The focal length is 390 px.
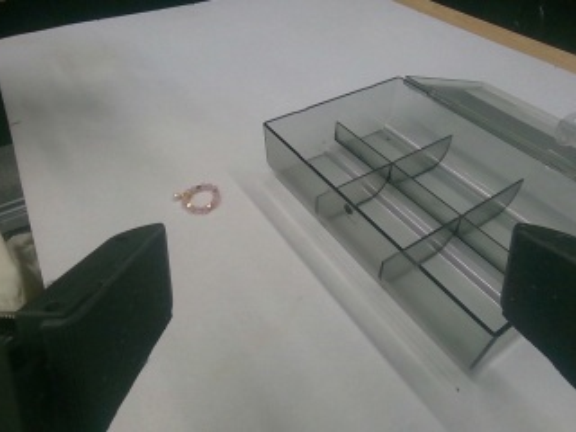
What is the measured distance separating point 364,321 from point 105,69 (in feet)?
1.23

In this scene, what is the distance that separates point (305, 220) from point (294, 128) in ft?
0.21

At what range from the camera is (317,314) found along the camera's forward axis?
209 millimetres

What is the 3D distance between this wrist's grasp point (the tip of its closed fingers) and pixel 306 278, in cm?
11.6

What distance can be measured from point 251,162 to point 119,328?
0.24 metres

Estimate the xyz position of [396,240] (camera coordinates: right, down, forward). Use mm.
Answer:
(67, 15, 239)

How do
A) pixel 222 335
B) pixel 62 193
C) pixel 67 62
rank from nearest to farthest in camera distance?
pixel 222 335 < pixel 62 193 < pixel 67 62

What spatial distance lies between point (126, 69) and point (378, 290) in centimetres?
35.2

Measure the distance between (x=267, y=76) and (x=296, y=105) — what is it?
0.06m

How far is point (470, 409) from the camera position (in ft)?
0.57

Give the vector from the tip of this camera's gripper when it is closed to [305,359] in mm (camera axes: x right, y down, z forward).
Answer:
(-2, 62, 79)

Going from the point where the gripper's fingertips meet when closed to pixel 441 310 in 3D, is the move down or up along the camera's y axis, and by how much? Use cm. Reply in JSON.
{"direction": "down", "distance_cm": 3.3}

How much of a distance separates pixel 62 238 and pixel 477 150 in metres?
0.28

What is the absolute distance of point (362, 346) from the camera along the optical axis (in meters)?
0.20

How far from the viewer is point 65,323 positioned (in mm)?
56

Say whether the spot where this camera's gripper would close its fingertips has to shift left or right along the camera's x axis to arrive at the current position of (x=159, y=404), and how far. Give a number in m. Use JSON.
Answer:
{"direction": "left", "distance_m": 0.069}

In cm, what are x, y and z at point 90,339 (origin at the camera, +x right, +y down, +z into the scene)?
(-3.0, 1.9, 6.0)

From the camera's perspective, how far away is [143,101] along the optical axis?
0.36 metres

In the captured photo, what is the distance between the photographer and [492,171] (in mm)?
260

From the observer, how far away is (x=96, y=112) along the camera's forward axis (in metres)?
0.35

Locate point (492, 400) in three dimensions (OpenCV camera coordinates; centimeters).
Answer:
(9.4, 8.5, 17.7)

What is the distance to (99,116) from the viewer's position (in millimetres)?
347

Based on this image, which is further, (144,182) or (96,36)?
(96,36)

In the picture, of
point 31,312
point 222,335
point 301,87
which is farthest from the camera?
point 301,87

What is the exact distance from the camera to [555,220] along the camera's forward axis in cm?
23.3

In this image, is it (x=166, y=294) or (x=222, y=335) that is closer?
(x=166, y=294)

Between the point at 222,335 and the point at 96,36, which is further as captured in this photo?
the point at 96,36
